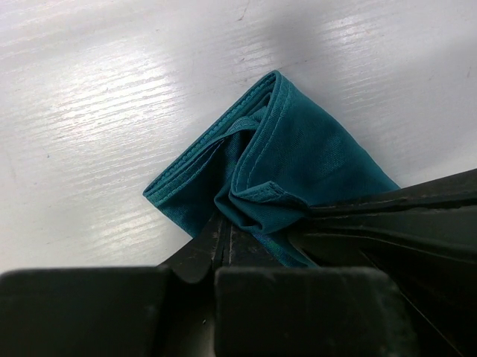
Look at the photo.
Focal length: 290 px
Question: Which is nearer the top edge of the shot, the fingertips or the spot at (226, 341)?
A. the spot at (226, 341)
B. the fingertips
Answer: B.

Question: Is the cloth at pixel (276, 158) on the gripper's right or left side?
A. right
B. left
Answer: A.

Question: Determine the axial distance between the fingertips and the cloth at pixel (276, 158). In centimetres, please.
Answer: 0.5 centimetres.

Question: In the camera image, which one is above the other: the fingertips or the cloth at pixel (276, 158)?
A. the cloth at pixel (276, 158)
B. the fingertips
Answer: A.

